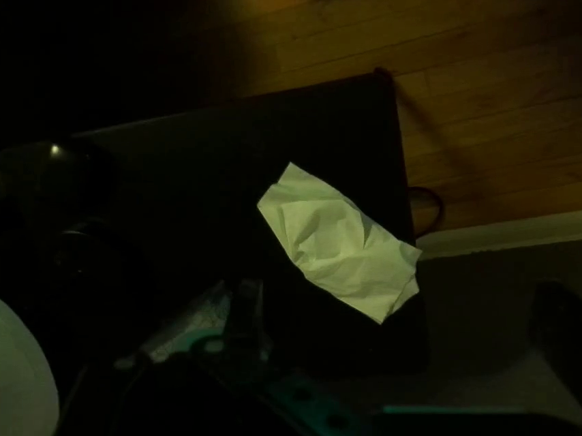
What's the minimum gripper opening that fits around the white tissue located at (345, 253)? A rough figure will do.
Roughly 11 cm

The white tissue located at (345, 253) — how long is it? A rough figure will do.
Roughly 22 cm

Work out how far the white tissue located at (345, 253) is from the camera's viewpoint. A rough figure will do.
Roughly 61 cm

